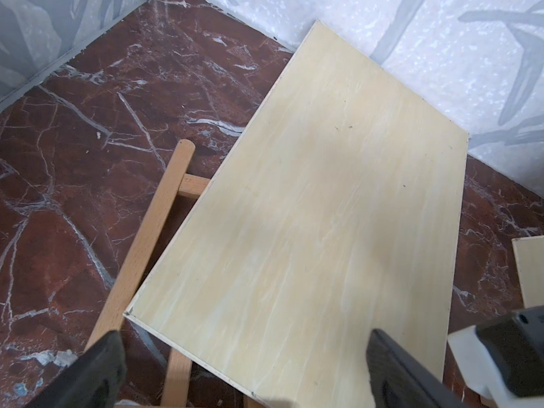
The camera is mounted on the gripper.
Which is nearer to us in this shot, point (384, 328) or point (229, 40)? Point (384, 328)
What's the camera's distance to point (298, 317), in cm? 25.7 centimeters
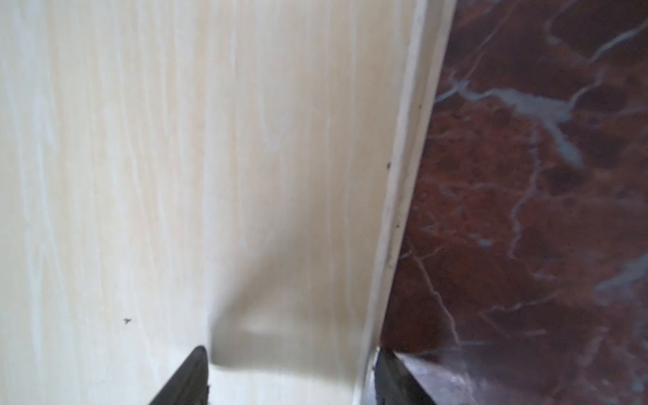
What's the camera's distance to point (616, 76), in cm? 8.2 centimeters
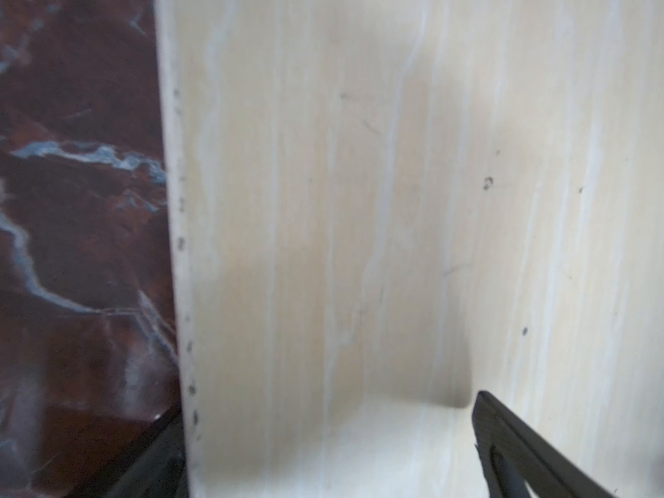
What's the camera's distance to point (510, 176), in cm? 9.3 centimeters
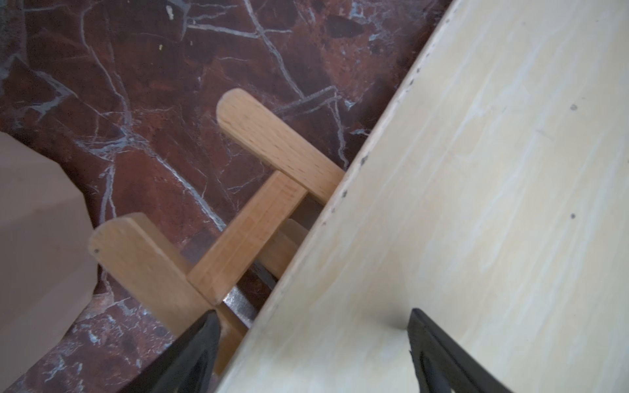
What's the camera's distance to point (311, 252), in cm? 9.3 centimeters
